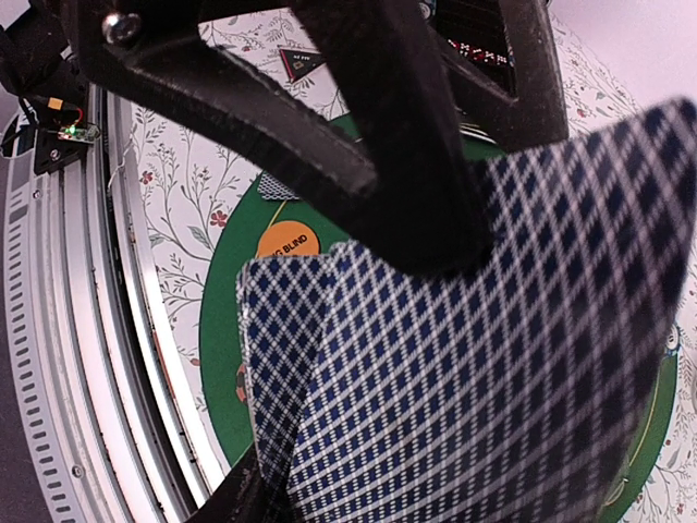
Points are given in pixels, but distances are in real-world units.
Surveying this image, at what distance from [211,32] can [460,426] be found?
51.1 centimetres

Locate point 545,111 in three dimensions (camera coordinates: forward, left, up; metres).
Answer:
(0.074, -0.046, 0.034)

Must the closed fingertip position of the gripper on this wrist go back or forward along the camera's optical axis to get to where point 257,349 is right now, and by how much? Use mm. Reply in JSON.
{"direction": "back", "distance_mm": 26}

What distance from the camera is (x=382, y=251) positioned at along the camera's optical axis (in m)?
0.054

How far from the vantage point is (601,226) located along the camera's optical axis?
3.4 cm

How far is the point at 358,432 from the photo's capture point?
0.060 m

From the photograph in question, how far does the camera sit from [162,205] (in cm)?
30.2

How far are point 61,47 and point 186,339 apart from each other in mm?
341

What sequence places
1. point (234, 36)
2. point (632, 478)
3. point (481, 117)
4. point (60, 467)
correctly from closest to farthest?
point (481, 117), point (60, 467), point (632, 478), point (234, 36)

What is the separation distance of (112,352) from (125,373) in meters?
0.022

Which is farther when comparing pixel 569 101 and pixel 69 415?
pixel 569 101

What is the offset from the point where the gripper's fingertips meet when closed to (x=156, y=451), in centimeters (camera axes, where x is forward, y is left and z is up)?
(13.7, 15.0, -9.5)

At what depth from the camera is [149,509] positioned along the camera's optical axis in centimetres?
21.0

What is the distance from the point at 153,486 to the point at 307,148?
29.3 cm

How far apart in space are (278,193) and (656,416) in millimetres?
434

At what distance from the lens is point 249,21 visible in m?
0.408

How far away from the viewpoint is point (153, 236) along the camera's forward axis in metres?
0.290

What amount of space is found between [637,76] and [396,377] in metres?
0.663

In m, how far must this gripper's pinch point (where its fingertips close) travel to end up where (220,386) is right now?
0.190

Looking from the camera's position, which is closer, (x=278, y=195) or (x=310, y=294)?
(x=310, y=294)

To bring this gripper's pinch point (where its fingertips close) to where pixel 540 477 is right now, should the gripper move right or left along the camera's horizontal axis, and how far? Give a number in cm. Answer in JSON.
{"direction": "right", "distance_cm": 2.3}

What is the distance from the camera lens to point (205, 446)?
0.781ft

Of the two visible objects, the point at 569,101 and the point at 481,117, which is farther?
the point at 569,101

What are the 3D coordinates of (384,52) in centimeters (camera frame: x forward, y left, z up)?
(3.2, -0.3, 2.0)

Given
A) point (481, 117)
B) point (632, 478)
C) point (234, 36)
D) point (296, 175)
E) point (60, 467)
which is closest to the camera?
point (296, 175)

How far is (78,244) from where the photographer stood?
11.02 inches

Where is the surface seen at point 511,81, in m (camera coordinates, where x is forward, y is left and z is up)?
(0.380, -0.192, 0.212)
